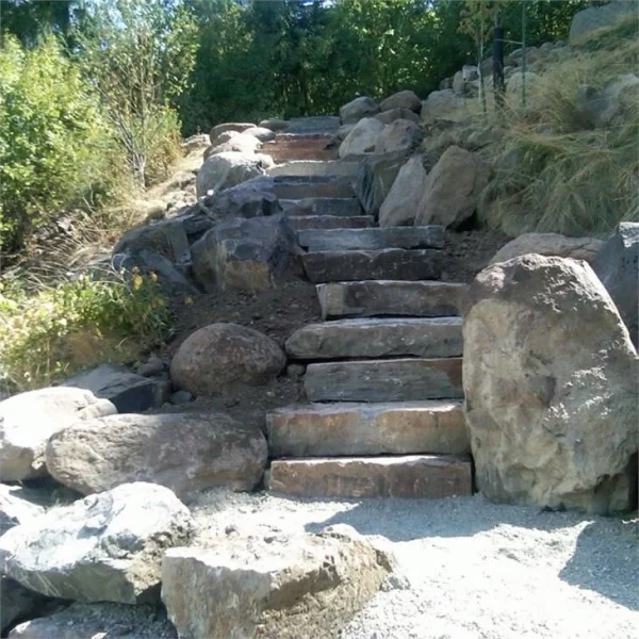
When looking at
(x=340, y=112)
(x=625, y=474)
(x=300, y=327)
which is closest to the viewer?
(x=625, y=474)

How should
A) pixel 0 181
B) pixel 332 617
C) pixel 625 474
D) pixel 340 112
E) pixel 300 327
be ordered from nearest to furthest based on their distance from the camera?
pixel 332 617
pixel 625 474
pixel 300 327
pixel 0 181
pixel 340 112

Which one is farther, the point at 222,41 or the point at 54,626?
the point at 222,41

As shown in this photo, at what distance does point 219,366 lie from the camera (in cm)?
471

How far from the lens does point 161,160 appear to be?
9.63 metres

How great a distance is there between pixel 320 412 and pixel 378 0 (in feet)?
37.4

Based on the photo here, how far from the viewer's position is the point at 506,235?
6.08m

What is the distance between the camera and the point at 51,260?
7.73 m

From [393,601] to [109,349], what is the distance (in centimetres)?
266

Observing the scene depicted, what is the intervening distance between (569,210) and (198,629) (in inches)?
139

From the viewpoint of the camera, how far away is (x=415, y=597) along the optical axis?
2.96 metres

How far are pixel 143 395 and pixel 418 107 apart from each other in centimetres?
775

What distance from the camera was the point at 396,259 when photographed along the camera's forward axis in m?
5.86

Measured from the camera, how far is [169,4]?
1237 cm

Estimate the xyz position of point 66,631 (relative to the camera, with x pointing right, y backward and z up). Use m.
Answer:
(-0.83, -3.18, -1.02)

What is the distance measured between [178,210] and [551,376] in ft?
15.8

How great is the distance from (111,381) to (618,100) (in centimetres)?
361

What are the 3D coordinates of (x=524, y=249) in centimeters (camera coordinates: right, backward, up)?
(107, -502, 36)

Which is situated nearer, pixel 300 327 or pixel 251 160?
pixel 300 327

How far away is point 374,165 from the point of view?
7.40m

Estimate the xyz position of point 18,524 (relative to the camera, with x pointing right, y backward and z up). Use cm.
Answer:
(-115, -370, -78)

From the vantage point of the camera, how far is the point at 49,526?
3.37 m

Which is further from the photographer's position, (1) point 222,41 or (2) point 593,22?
(1) point 222,41
